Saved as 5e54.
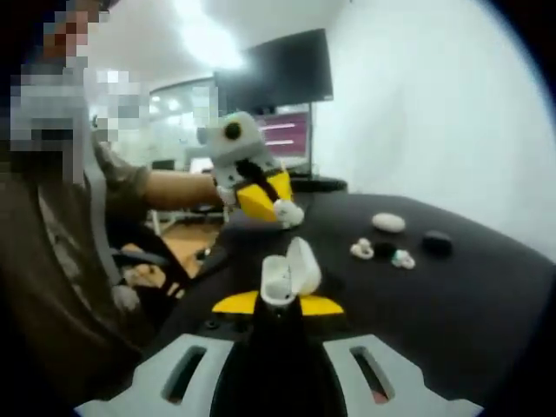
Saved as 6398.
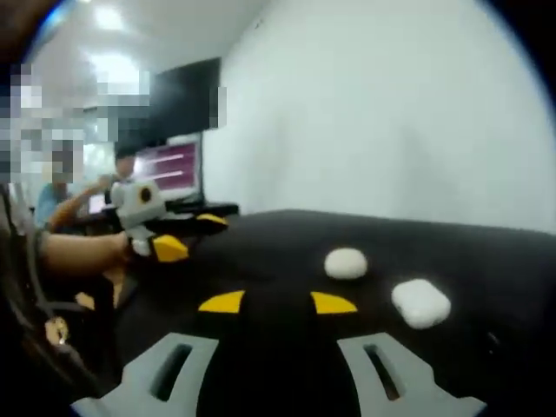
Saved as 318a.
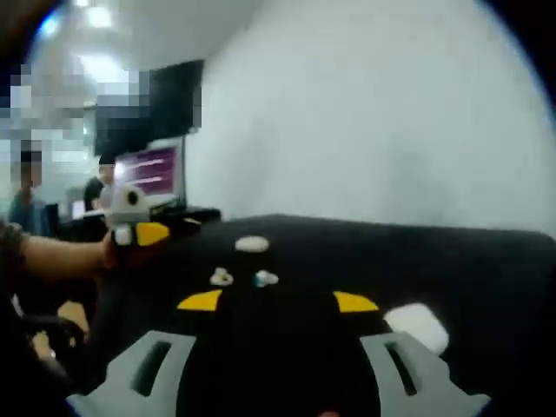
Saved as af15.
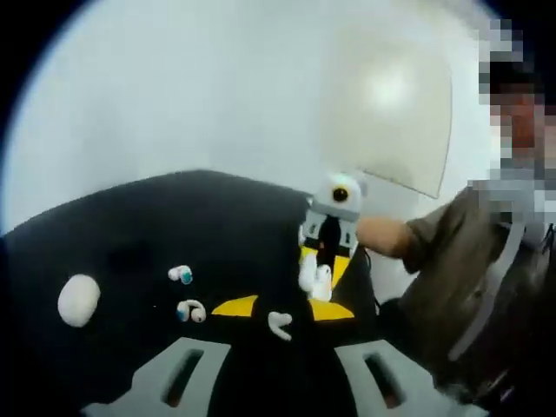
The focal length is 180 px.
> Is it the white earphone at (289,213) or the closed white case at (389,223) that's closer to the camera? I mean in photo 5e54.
the white earphone
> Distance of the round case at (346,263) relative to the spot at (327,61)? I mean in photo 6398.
82.9 centimeters
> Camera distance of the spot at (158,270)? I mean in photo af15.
17.6 centimeters
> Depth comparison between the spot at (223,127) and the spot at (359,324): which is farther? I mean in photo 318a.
the spot at (223,127)
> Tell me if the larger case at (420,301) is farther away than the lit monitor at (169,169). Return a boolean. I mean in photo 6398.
false
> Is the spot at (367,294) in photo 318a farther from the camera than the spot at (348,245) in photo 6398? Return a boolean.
false
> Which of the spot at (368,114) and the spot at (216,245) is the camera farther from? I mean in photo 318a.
the spot at (368,114)
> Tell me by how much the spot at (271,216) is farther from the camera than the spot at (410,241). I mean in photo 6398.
47.9 centimeters
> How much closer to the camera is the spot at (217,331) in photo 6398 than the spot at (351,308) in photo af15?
13.0 centimeters
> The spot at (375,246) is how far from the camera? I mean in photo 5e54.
21.8 centimeters
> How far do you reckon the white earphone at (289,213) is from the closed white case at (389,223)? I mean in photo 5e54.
22.8 centimeters
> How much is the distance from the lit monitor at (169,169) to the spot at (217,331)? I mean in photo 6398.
83.2 centimeters
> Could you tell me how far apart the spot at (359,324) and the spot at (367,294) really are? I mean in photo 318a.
12.2 centimeters
